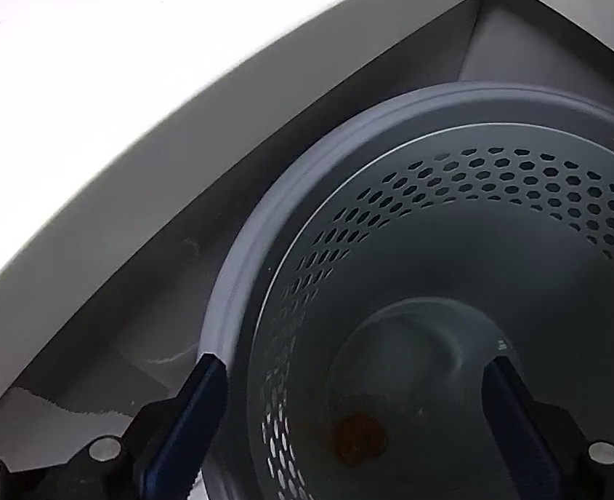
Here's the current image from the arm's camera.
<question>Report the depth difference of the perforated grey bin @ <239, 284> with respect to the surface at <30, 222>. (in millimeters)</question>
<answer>62</answer>
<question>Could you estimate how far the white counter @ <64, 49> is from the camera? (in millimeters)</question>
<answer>109</answer>
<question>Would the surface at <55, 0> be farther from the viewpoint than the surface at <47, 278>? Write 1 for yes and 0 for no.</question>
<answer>1</answer>
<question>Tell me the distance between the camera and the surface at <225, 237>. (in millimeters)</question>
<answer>176</answer>
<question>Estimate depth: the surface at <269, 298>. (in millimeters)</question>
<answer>164</answer>
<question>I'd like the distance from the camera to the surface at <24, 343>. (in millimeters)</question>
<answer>104</answer>
